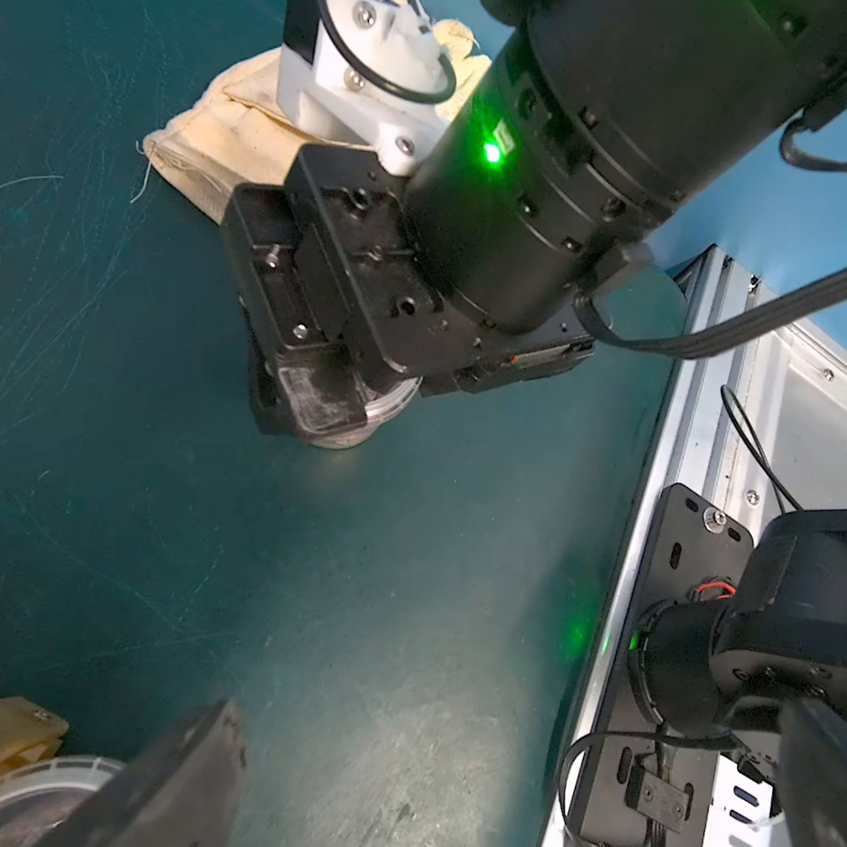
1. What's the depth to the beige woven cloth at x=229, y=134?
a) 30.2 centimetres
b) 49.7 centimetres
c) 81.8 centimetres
a
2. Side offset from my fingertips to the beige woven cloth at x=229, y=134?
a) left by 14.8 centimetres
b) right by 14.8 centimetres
a
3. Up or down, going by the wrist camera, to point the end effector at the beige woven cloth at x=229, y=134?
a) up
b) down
a
